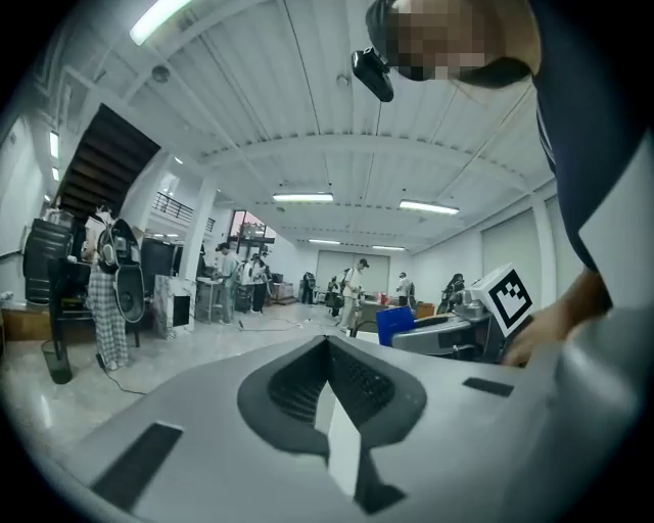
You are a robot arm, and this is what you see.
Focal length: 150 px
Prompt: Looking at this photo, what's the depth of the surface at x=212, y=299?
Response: The depth is 2.595 m.

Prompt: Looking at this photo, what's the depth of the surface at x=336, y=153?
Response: The depth is 2.105 m.

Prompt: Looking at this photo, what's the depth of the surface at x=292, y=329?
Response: The depth is 3.062 m.

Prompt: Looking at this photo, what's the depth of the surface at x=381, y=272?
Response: The depth is 5.061 m.

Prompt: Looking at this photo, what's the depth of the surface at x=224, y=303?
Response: The depth is 2.664 m.

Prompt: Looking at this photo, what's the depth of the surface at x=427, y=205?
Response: The depth is 2.570 m.

